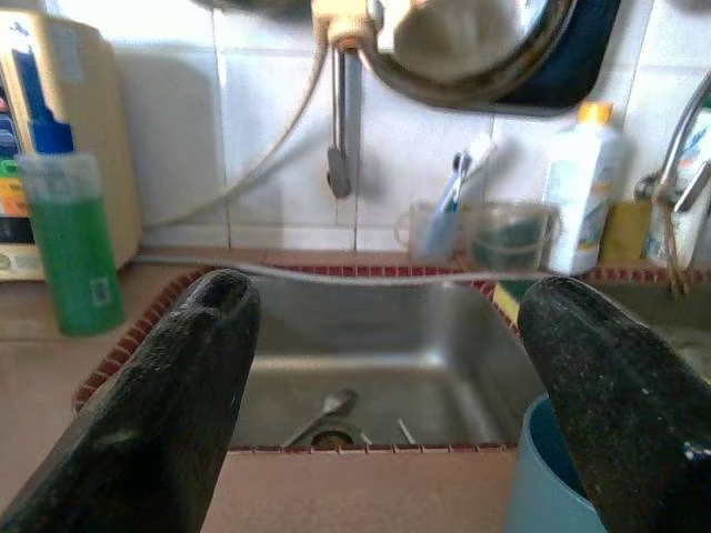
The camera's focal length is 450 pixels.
* **the surface at column 7, row 42 depth value (cm):** 41.2
* **the surface at column 502, row 31 observed depth (cm):** 51.7
* **the surface at column 476, row 111 depth (cm):** 64.0
* **the surface at column 502, row 31 → the surface at column 283, row 422 length (cm):** 54.9
